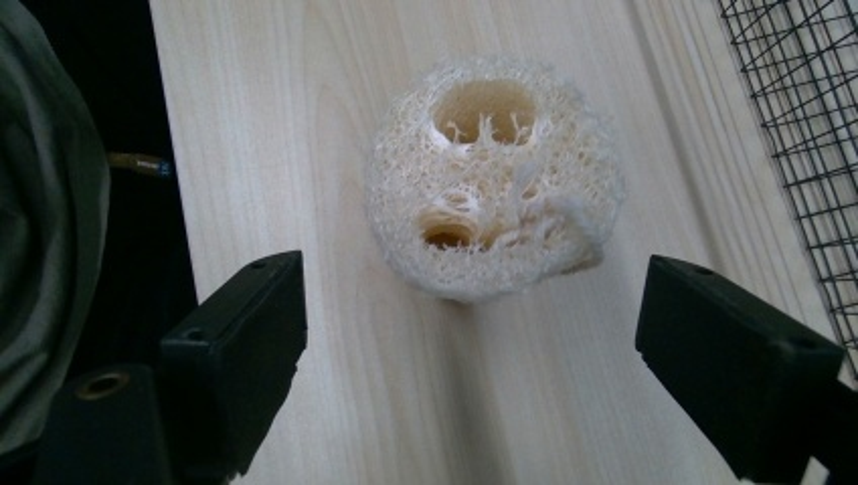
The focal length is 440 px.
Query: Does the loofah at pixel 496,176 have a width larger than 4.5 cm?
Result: Yes
